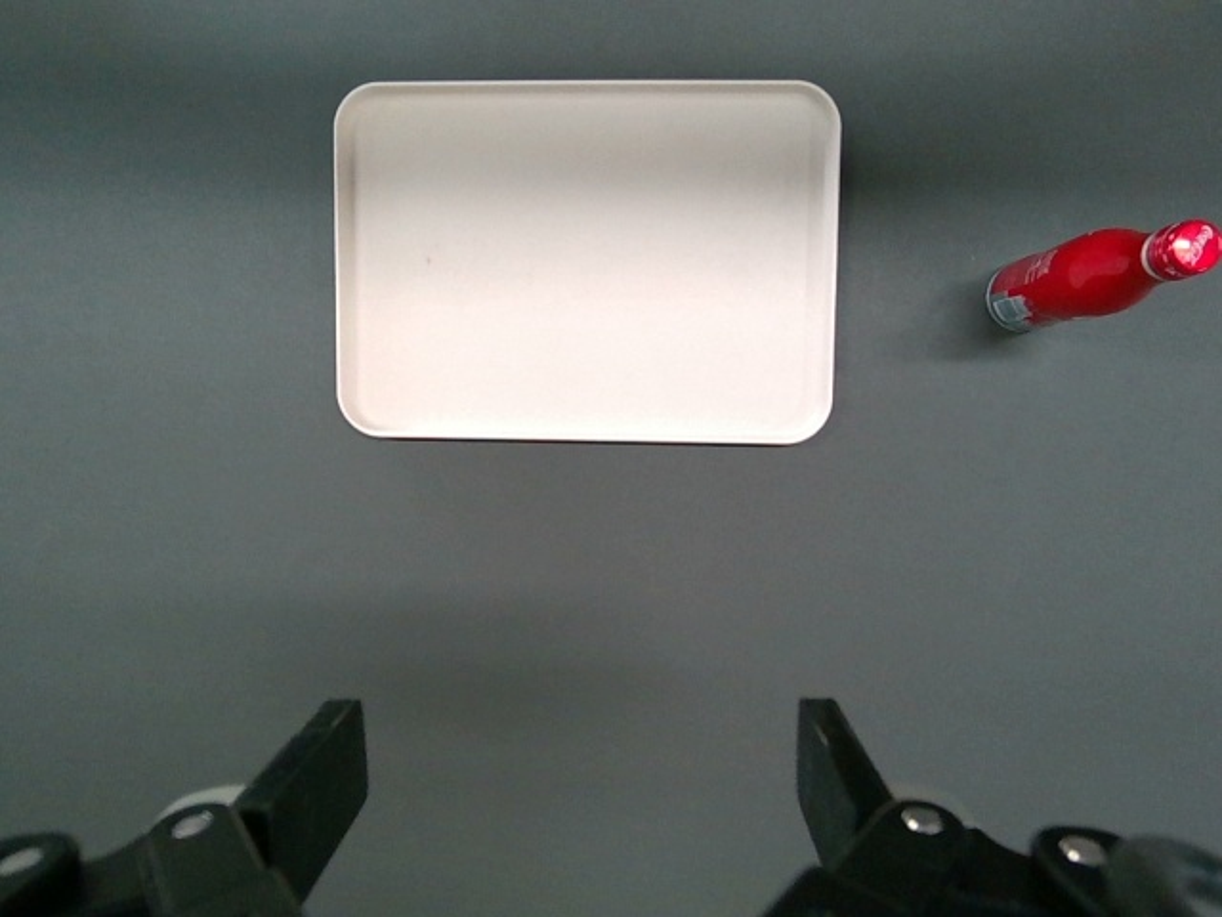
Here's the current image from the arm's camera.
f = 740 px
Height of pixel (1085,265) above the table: 116 millimeters
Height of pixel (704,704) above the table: 0 millimeters
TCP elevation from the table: 410 millimeters
